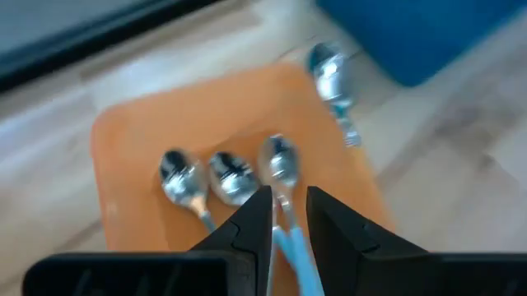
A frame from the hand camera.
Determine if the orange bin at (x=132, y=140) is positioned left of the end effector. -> yes
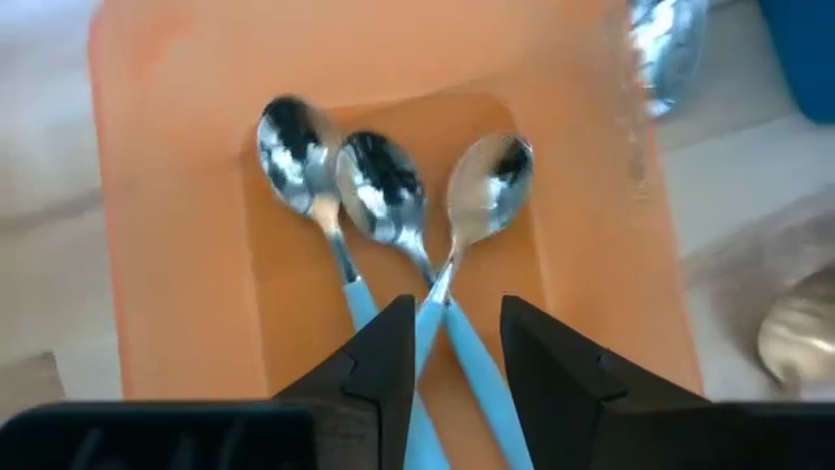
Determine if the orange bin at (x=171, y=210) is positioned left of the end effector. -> yes
